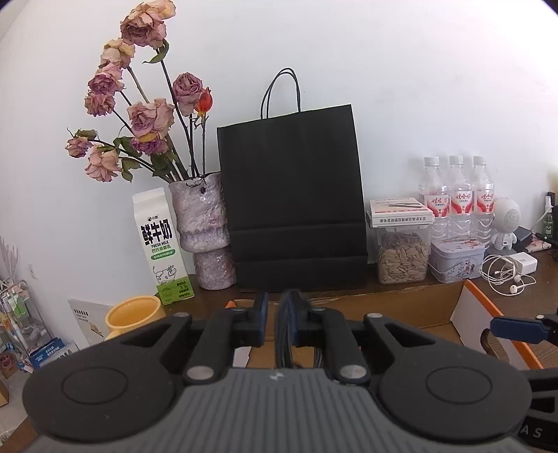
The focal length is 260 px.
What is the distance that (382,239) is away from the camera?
0.439m

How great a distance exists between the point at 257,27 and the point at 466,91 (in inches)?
19.55

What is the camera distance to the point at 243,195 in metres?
0.472

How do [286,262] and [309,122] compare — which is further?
[286,262]

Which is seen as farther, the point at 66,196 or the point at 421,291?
the point at 66,196

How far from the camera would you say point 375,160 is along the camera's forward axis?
1.646 ft

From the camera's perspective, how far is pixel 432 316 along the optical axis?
0.302 metres

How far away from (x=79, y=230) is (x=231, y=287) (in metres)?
0.666

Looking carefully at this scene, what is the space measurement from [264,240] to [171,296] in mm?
228

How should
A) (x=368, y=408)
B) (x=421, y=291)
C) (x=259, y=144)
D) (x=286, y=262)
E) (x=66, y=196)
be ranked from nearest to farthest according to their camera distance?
(x=368, y=408), (x=421, y=291), (x=259, y=144), (x=286, y=262), (x=66, y=196)

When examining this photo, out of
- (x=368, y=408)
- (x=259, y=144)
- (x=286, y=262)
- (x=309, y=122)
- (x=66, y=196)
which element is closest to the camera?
(x=368, y=408)

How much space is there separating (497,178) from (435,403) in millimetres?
645

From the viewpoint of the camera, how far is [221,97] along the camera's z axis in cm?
52.6

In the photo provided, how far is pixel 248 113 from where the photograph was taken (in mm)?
526

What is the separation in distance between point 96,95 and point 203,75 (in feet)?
0.838

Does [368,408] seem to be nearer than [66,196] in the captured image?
Yes

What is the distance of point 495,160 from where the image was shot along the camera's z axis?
0.429 m

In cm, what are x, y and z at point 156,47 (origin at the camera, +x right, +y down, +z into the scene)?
(-17.8, -27.1, 27.9)

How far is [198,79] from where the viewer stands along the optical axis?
359mm

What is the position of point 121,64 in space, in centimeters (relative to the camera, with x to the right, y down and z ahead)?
(-29.6, -31.9, 35.2)

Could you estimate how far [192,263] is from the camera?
580 millimetres

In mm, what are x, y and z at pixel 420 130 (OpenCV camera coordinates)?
(303, -216, 460)

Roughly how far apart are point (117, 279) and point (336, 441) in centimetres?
92.3
